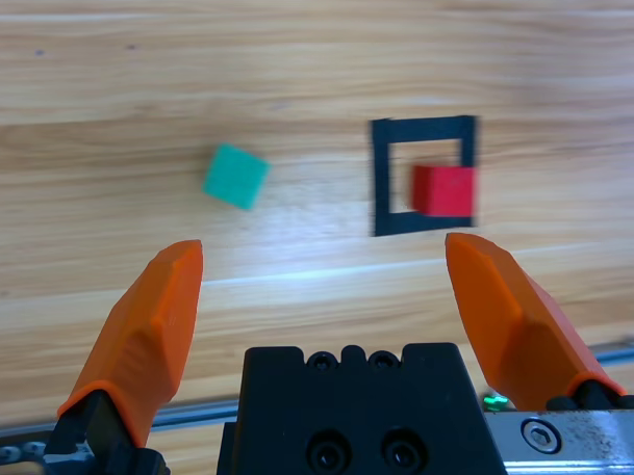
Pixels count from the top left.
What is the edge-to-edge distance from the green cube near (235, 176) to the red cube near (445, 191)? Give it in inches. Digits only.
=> 5.0
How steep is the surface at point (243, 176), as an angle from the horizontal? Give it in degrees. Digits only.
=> 1
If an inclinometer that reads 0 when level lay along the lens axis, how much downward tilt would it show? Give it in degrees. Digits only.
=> 74
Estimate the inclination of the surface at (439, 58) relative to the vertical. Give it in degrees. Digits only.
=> 90
